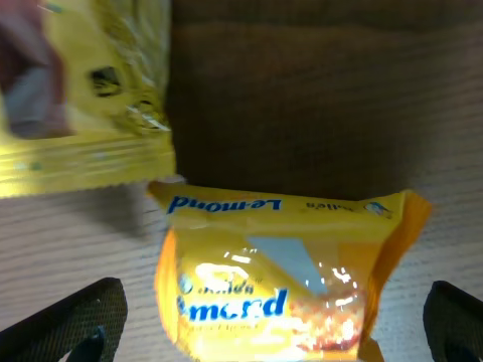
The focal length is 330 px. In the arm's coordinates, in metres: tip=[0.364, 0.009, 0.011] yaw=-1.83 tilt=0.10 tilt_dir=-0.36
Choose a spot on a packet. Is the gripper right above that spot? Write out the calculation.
Packet: pixel (278, 261)
Going straight down, the gripper lands at: (269, 296)
Gap right in the image ≈ 0.002 m
Gap up in the image ≈ 0.014 m
Image right, in the arm's axes = (cos(yaw), sin(yaw)) = (cos(-1.83), sin(-1.83)) = (-0.256, -0.967)
Image up, in the arm's axes = (-sin(yaw), cos(yaw)) = (0.967, -0.256)
Move = gap right × image right + gap up × image up = 0.002 × (-0.256, -0.967) + 0.014 × (0.967, -0.256) = (0.013, -0.006) m
Target = tip + move = (0.364, 0.009) + (0.013, -0.006) = (0.377, 0.003) m
Length of the move = √(0.013² + (-0.006)²) = 0.014 m
Lined up (within 0.02 m)? 0.014 < 0.02, so yes
